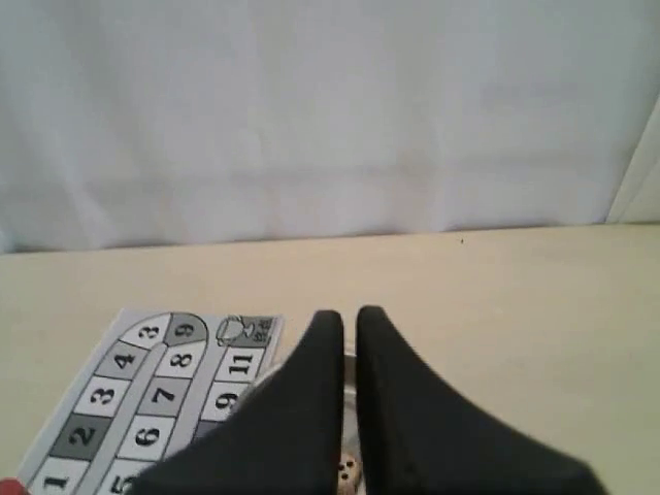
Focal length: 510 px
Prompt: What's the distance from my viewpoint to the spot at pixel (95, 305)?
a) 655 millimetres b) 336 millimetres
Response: a)

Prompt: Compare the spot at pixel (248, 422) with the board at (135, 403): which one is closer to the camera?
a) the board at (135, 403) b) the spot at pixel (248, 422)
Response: b)

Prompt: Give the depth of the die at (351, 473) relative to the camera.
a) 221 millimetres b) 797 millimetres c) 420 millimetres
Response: c)

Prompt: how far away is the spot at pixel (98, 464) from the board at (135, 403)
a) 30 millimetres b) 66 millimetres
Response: b)

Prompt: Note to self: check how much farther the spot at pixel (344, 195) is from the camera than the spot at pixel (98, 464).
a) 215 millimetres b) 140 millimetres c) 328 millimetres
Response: a)

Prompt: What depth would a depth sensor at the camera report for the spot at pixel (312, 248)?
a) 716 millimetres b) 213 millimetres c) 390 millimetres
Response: a)

